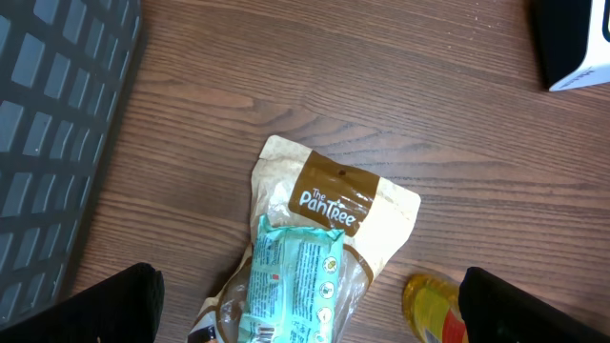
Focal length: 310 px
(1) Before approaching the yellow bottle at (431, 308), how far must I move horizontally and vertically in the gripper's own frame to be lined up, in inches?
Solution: 4.1 inches to the right and 5.5 inches down.
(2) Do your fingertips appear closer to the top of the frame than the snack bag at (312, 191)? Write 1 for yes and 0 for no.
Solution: 0.
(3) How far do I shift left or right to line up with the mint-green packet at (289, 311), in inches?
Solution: 0.5 inches to the left.
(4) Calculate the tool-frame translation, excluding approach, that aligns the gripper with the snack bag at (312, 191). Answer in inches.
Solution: 0.2 inches to the right and 2.5 inches down.
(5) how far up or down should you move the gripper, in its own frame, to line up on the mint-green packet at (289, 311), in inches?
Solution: 5.3 inches down.
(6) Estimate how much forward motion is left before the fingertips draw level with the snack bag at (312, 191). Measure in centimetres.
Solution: 16.6 centimetres.
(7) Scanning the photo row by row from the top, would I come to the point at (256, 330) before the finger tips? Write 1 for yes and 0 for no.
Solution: 0.
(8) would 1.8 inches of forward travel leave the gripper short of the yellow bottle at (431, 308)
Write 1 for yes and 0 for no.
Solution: 1
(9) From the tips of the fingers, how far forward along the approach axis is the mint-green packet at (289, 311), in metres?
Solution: 0.101 metres.
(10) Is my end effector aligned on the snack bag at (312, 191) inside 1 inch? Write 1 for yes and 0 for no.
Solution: 0
